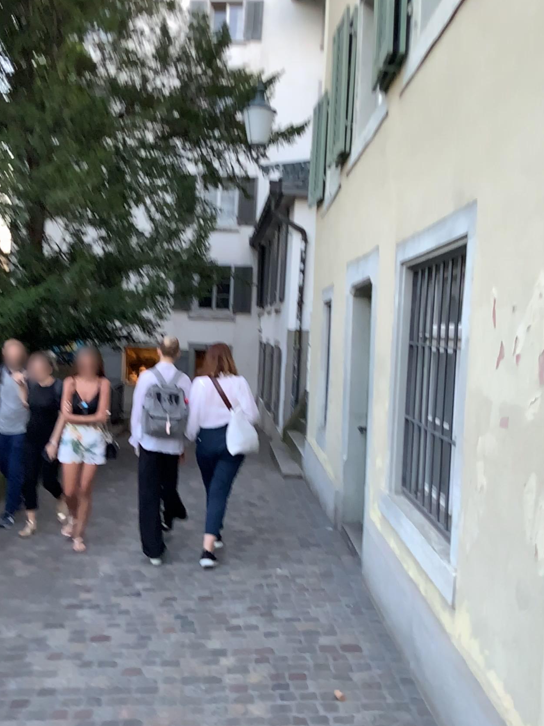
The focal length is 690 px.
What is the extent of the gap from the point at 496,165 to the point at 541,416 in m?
0.98

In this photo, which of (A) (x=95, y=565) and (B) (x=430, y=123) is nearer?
(B) (x=430, y=123)

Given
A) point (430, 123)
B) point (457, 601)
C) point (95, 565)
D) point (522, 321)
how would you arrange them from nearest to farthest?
point (522, 321)
point (457, 601)
point (430, 123)
point (95, 565)

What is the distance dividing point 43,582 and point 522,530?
3.35 m

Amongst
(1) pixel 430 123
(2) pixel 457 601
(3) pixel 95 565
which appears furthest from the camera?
(3) pixel 95 565

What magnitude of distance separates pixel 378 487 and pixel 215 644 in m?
1.43

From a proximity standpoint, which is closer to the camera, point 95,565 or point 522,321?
point 522,321

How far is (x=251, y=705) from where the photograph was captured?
2.91m

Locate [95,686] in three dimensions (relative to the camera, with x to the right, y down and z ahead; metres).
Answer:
(-0.78, 1.44, 3.07)

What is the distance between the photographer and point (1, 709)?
2.86 meters

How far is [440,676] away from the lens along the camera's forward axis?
9.11 ft

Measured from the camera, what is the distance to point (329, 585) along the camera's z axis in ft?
14.4

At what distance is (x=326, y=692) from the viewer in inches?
119

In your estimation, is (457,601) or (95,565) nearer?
(457,601)

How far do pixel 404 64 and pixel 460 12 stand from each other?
80 cm

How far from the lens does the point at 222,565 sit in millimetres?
4811

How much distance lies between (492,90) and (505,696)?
2.06 m

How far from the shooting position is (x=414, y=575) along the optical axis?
334cm

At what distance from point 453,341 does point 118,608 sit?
244 centimetres

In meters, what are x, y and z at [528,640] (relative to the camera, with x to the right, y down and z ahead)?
(0.74, 0.80, 1.99)

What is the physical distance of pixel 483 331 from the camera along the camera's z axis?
2.57m

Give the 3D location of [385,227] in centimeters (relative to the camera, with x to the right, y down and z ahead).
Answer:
(73, -87, 443)

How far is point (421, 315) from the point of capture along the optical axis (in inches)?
148
